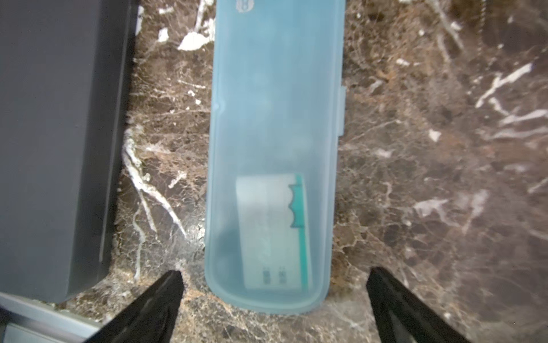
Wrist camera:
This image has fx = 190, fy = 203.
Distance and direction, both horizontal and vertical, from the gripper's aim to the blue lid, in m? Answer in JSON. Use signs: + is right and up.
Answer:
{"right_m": 0.003, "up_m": 0.073}
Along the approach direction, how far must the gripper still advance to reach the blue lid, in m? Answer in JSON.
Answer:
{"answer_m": 0.051}
